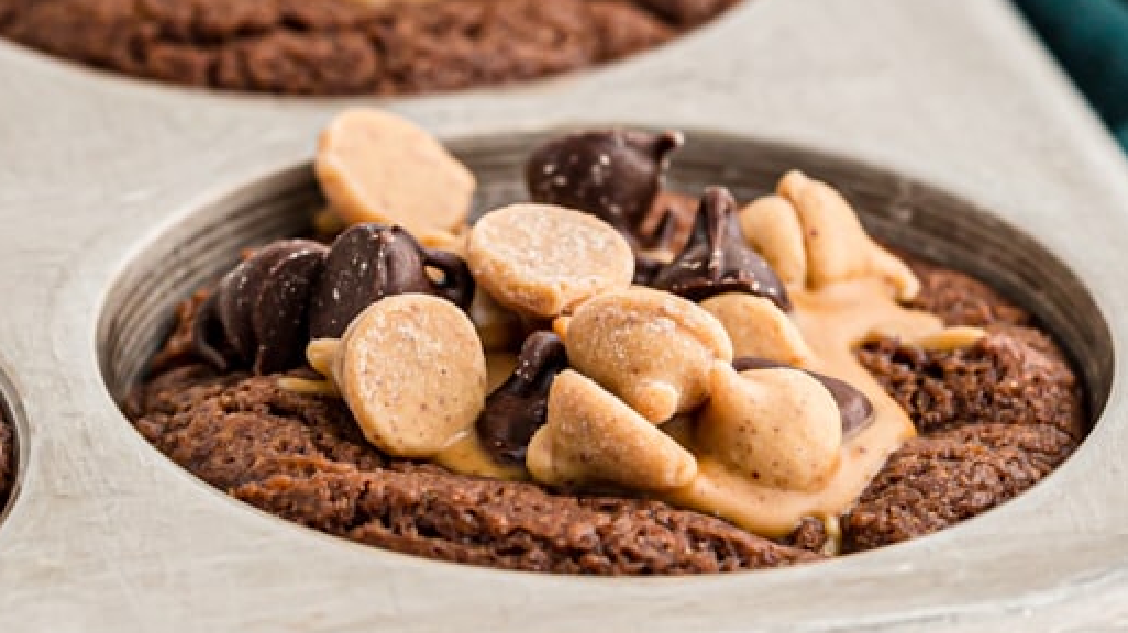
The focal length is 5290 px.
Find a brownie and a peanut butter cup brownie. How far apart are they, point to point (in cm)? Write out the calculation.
Brownie: pixel (590, 530), depth ≈ 35.8 cm
Peanut butter cup brownie: pixel (599, 372), depth ≈ 36.8 cm
Offset across the image ≈ 1.0 cm
Depth offset = 36.8 - 35.8 = 1.0 cm
Distance = √(offset across the image² + depth offset²) = √(1.0² + 1.0²) = 1.4 cm
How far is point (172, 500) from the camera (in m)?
0.358
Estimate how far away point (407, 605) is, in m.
0.345
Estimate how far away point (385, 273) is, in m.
0.375
